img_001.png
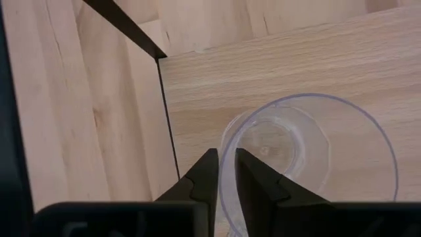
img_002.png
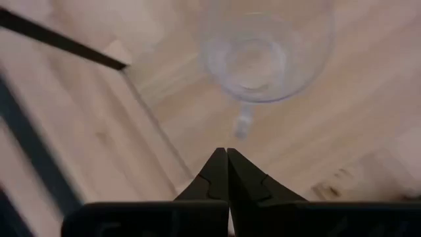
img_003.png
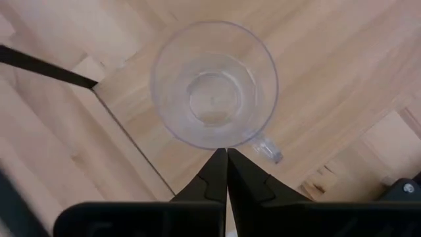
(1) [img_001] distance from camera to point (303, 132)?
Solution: That's 18.4 cm.
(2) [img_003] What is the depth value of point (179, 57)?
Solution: It's 21.9 cm away.
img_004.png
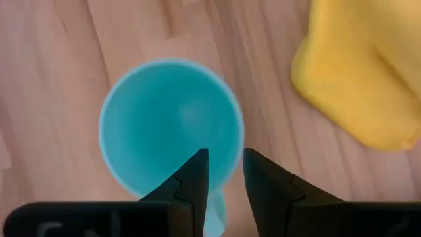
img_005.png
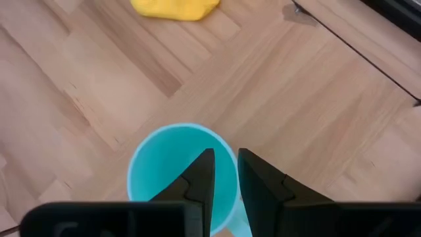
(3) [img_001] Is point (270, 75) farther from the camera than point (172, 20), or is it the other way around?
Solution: Farther: point (172, 20)
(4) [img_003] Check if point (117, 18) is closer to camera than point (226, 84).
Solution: no
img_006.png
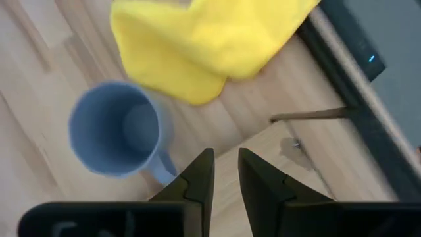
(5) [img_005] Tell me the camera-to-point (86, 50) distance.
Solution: It's roughly 35.0 cm from the lens.
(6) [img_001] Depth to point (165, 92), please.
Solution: Point (165, 92) sits about 18.8 cm away.
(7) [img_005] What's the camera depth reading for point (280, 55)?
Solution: That's 25.9 cm.
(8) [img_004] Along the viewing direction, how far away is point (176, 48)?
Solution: 22.4 cm or so.
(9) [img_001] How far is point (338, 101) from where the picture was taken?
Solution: Estimated at 17.9 cm.
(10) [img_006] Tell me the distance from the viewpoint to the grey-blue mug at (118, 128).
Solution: Looks like 29.3 cm.
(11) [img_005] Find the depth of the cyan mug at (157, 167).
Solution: 19.9 cm or so.
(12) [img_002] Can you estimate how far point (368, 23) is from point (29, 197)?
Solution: Estimated: 44.3 cm.
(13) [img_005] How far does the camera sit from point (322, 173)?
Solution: The camera is 24.3 cm from point (322, 173).
